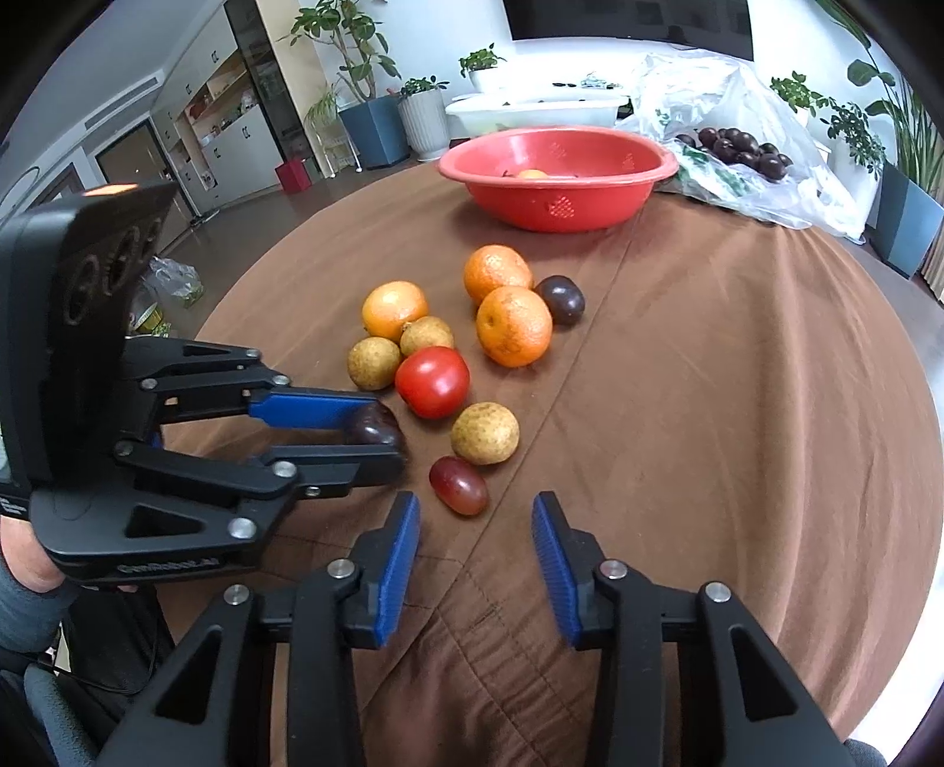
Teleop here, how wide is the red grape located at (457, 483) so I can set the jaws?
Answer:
17 mm wide.
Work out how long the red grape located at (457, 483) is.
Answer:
26 mm end to end.
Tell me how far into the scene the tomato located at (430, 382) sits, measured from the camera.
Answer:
Maybe 151 mm.
